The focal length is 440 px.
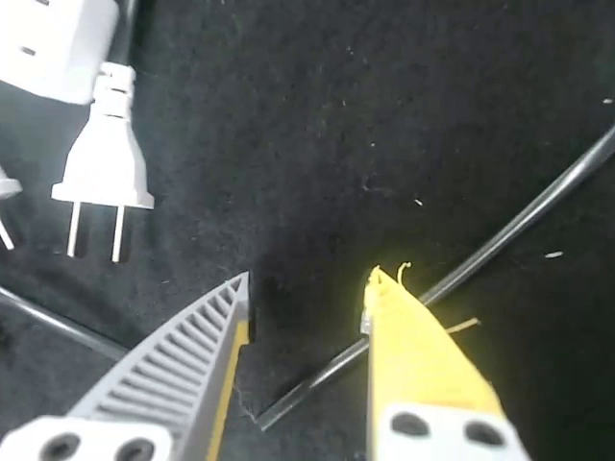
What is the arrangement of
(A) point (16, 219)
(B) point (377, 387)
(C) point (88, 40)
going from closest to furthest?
(B) point (377, 387) < (C) point (88, 40) < (A) point (16, 219)

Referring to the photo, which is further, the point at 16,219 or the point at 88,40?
the point at 16,219

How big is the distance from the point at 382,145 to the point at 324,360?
64mm

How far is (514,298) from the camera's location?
12.2cm

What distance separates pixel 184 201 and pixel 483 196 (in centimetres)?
8.3

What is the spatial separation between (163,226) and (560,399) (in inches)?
4.88

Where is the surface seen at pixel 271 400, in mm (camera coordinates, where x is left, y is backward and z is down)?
(7, -132, 53)

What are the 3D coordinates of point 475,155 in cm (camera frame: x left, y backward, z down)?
(-4.8, -11.8, -1.8)

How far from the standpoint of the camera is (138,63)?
122 millimetres

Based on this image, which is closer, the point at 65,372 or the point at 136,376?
the point at 136,376

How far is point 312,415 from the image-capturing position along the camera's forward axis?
0.432ft

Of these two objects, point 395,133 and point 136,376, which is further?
point 395,133

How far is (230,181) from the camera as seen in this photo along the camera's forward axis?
4.90 inches

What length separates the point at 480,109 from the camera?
11.6 cm

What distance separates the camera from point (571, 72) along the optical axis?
0.113m

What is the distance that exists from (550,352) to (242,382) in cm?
8.9

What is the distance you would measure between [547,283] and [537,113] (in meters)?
0.046

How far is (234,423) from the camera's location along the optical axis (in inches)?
5.29

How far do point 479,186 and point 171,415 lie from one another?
94mm

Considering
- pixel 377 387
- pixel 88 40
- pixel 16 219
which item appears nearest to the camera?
pixel 377 387

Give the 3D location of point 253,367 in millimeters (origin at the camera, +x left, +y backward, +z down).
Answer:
(13, -131, 43)

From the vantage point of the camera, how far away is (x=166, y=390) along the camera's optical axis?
0.082m

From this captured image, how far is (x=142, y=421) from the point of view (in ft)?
0.249
